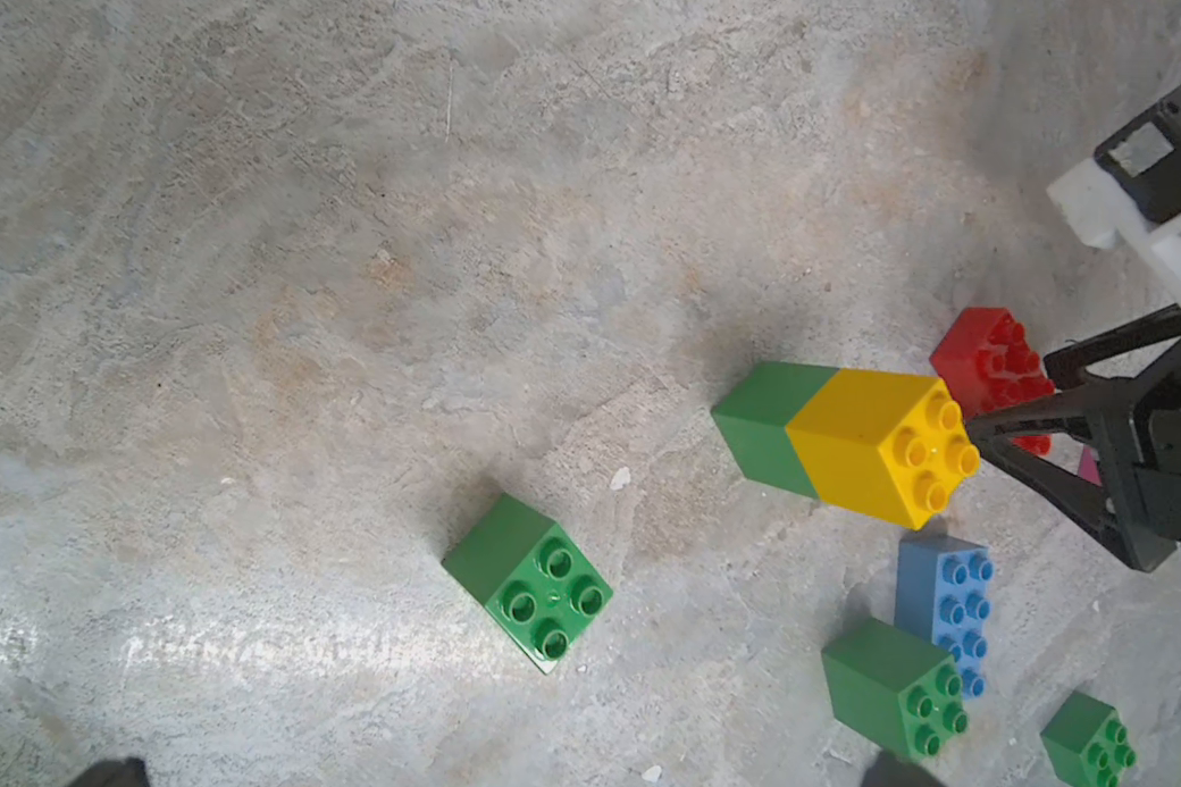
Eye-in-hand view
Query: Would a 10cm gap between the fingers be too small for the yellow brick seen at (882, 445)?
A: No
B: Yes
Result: A
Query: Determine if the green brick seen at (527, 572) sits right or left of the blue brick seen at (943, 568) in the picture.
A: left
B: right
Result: A
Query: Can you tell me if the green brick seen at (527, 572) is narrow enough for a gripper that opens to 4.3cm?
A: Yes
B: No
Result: A
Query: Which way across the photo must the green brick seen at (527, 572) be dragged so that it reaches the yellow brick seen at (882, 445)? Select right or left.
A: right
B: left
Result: A
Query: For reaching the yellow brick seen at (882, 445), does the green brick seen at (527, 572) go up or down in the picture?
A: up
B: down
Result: A
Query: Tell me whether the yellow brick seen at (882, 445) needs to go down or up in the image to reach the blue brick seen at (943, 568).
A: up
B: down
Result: B
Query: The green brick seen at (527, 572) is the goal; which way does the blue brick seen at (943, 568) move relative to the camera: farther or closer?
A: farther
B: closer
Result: B
